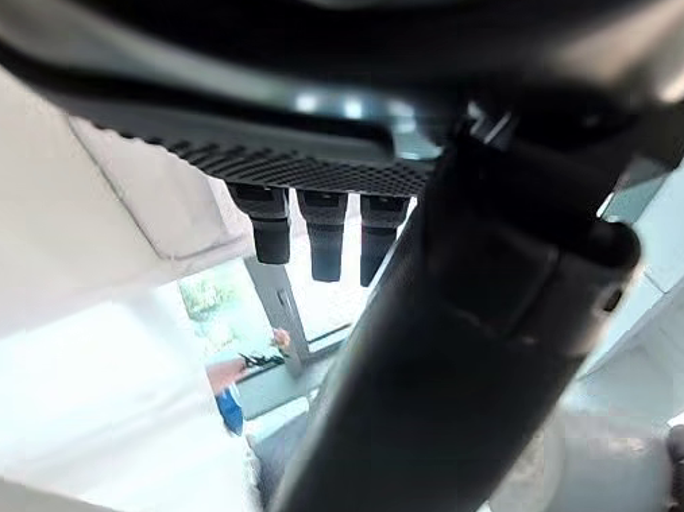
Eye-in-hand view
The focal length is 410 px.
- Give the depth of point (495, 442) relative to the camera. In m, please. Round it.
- 0.06 m.
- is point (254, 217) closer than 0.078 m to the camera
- No.
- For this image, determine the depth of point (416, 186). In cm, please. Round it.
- 9 cm.
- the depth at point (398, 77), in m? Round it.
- 0.05 m.
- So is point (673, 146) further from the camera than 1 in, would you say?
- Yes.
